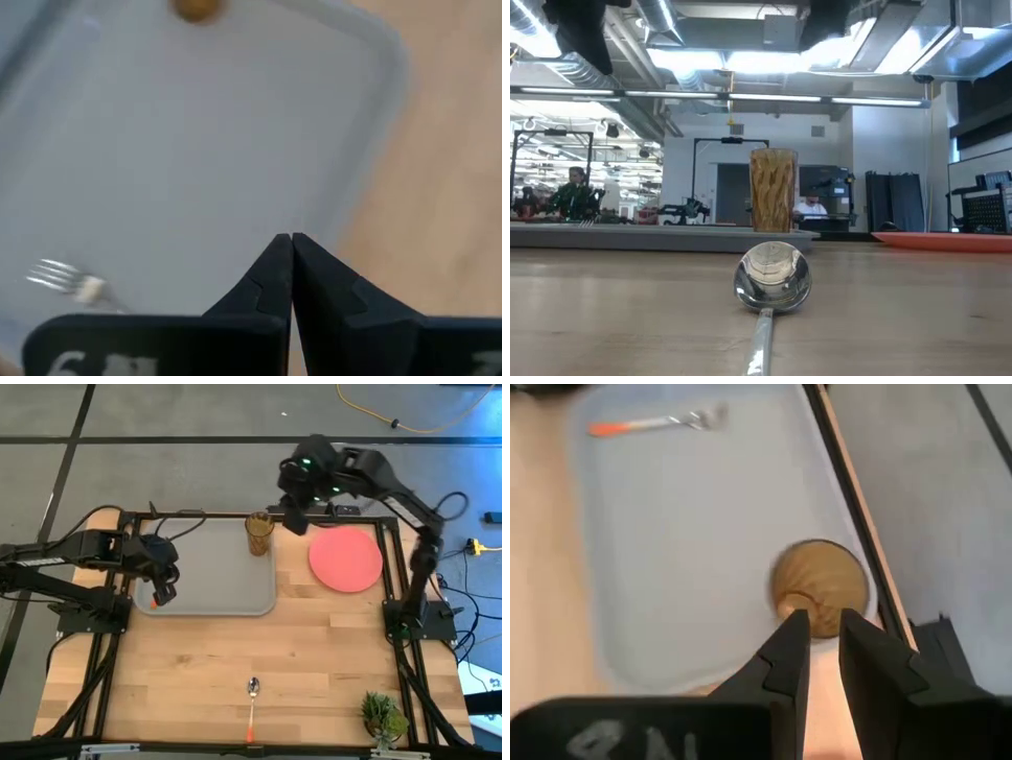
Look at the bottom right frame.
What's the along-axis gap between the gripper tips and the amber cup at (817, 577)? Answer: 21.0cm
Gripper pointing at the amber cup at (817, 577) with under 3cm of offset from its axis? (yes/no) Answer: no
